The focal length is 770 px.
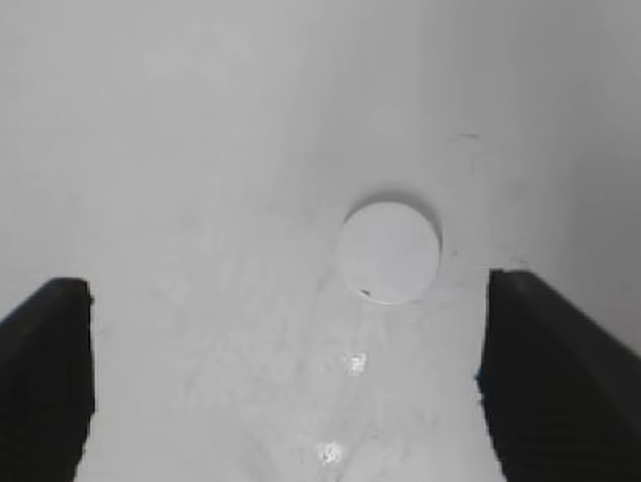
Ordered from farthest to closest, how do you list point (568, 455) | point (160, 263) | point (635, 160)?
point (160, 263) > point (635, 160) > point (568, 455)

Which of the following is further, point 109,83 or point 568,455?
point 109,83

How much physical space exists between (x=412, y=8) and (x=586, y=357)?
225 mm

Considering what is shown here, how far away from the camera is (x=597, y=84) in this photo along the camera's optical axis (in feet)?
0.94

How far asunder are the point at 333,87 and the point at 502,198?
0.08 meters

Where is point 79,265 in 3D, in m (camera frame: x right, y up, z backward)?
(-0.098, -0.010, -0.318)

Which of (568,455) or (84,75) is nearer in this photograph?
(568,455)

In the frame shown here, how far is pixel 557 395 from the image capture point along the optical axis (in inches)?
3.78

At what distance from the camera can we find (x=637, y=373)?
9.1 cm

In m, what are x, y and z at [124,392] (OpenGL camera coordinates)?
(-0.079, -0.060, -0.317)

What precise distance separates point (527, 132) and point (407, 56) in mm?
53

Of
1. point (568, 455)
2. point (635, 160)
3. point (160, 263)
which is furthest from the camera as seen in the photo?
point (160, 263)

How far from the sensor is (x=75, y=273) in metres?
0.32

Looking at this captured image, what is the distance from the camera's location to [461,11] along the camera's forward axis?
0.29 m

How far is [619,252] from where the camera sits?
0.944ft

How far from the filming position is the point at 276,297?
30.7cm

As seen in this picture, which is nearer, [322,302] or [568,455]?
[568,455]

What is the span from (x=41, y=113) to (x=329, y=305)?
0.14 m

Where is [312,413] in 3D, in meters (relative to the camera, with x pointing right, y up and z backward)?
(-0.003, -0.066, -0.306)

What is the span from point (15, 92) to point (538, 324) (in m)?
0.28

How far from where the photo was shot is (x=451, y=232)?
0.30 meters

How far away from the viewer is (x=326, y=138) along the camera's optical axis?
301 millimetres

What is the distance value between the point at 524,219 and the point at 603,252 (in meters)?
0.03
